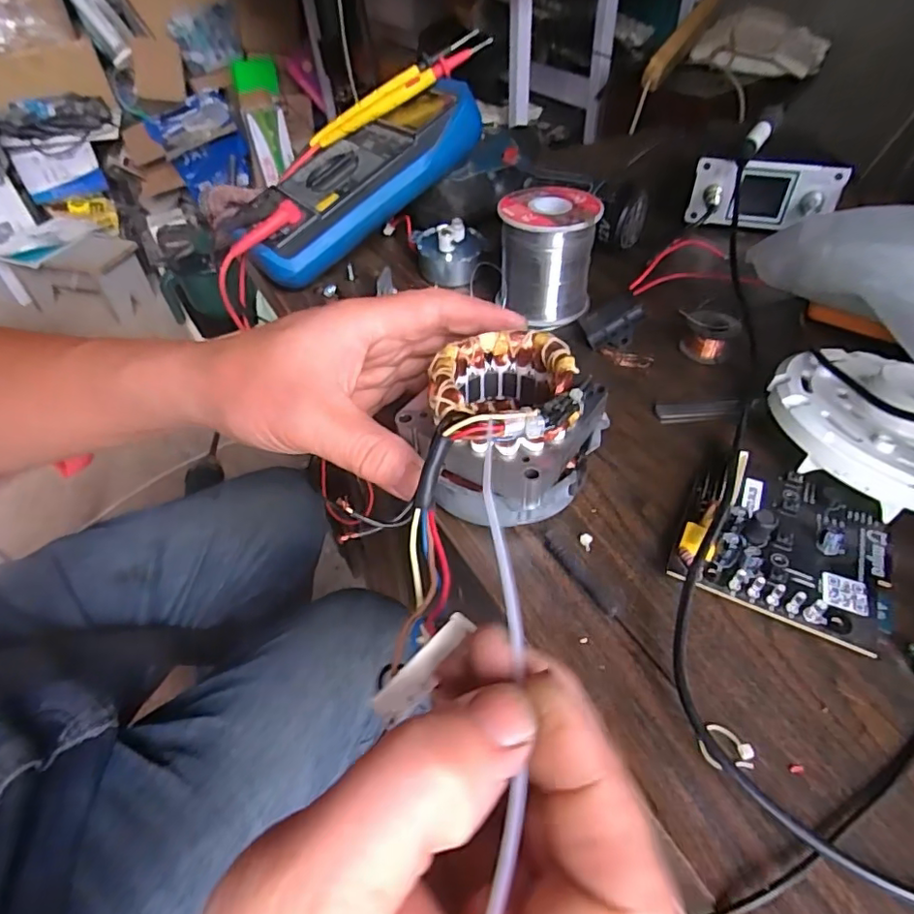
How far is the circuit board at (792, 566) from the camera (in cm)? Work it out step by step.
Edges: (686, 507), (890, 589)
True span: about 9.2 cm
Span in pixels = sqrt((890 - 686)^2 + (589 - 507)^2) = 220 px
Focal length: about 560 px
Distance = focal length * true span / span in pixels = 560 * 9.2 / 220 = 23.4 cm
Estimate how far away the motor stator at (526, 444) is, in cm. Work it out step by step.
Edges: (396, 424), (609, 424)
True span: about 9.2 cm
Span in pixels = 609 - 396 = 213 px
Distance = focal length * true span / span in pixels = 560 * 9.2 / 213 = 24.2 cm
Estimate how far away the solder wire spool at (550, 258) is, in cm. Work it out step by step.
Edges: (550, 185), (550, 330)
True span: about 9.3 cm
Span in pixels = 330 - 185 = 145 px
Distance = focal length * true span / span in pixels = 560 * 9.3 / 145 = 35.9 cm
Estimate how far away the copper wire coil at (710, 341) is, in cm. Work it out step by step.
Edges: (682, 336), (738, 335)
True span: about 3.3 cm
Span in pixels = sqrt((738 - 682)^2 + (336 - 335)^2) = 56 px
Distance = focal length * true span / span in pixels = 560 * 3.3 / 56 = 33.0 cm
